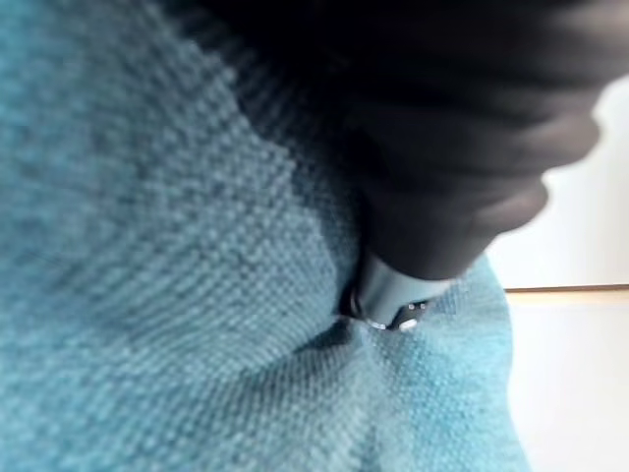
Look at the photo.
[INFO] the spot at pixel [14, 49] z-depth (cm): 4.1
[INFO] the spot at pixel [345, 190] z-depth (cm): 7.6
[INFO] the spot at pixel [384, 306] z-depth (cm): 9.0
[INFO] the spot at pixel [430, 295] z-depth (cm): 8.6
